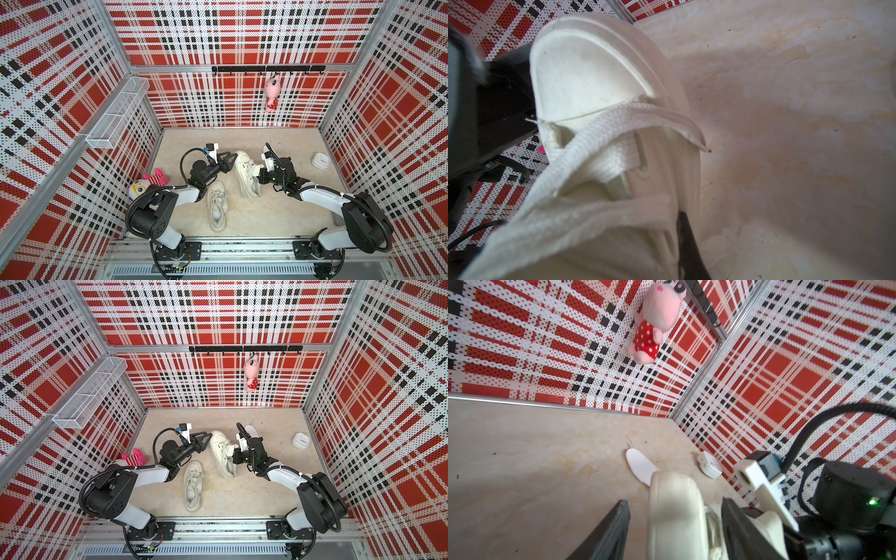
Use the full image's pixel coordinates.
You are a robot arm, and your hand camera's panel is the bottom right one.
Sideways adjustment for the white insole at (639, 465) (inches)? left: 4 inches
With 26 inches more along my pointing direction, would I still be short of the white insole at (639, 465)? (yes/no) no
